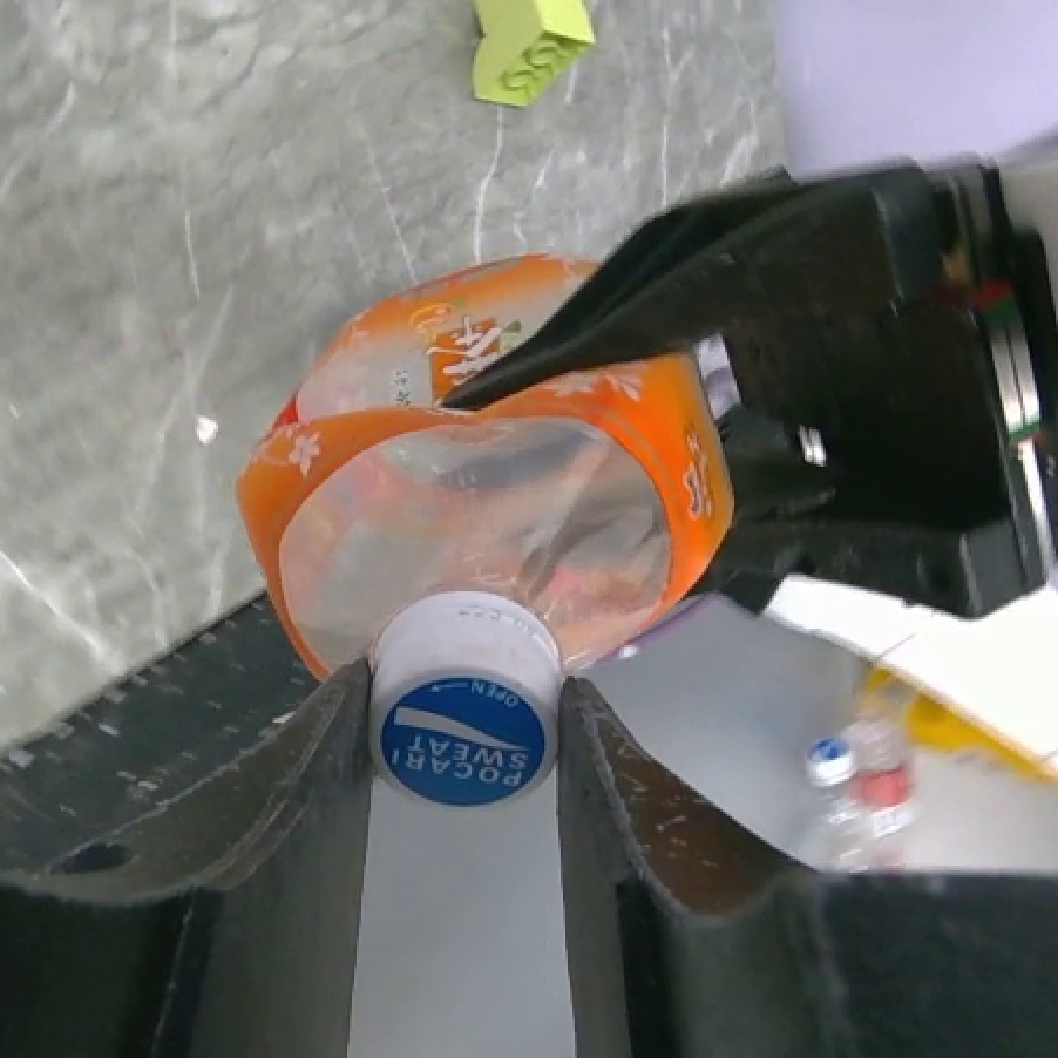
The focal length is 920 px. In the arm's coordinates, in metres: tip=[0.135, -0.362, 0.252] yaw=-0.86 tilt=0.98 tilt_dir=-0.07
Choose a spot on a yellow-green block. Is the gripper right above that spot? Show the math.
Yellow-green block: at (536, 41)
Going straight down, the gripper lands at: (306, 614)
Error right in the image ~ 0.214 m
Error up in the image ~ 0.172 m
Image right, in the arm's axes = (cos(yaw), sin(yaw)) = (cos(-0.86), sin(-0.86)) = (0.652, -0.758)
Image up, in the arm's axes = (-sin(yaw), cos(yaw)) = (0.758, 0.652)
Move = error right * image right + error up * image up = 0.214 * (0.652, -0.758) + 0.172 * (0.758, 0.652) = (0.270, -0.050) m
Target = tip + move = (0.135, -0.362) + (0.270, -0.050) = (0.405, -0.412) m
Length of the move = sqrt(0.270**2 + (-0.050)**2) = 0.275 m
Lined up (within 0.02 m)? 0.275 >= 0.02, so no
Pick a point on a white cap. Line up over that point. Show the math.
White cap: at (468, 679)
Going straight down, the gripper lands at: (306, 614)
Error right in the image ~ -0.013 m (measured in the arm's xy plane; from this camera angle, the point appears right of the landing spot)
Error up in the image ~ 0.007 m (measured in the arm's xy plane; from this camera angle, the point appears below the landing spot)
Image right, in the arm's axes = (cos(yaw), sin(yaw)) = (cos(-0.86), sin(-0.86)) = (0.652, -0.758)
Image up, in the arm's axes = (-sin(yaw), cos(yaw)) = (0.758, 0.652)
Move = error right * image right + error up * image up = -0.013 * (0.652, -0.758) + 0.007 * (0.758, 0.652) = (-0.003, 0.014) m
Target = tip + move = (0.135, -0.362) + (-0.003, 0.014) = (0.132, -0.348) m
Length of the move = sqrt((-0.003)**2 + 0.014**2) = 0.014 m
Lined up before moving (within 0.02 m)? 0.014 < 0.02, so yes
